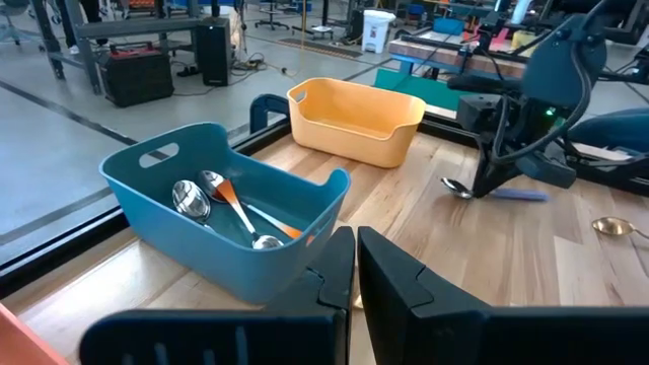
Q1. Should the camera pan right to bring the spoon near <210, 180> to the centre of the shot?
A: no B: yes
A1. A

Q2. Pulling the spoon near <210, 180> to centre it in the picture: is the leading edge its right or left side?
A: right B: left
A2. A

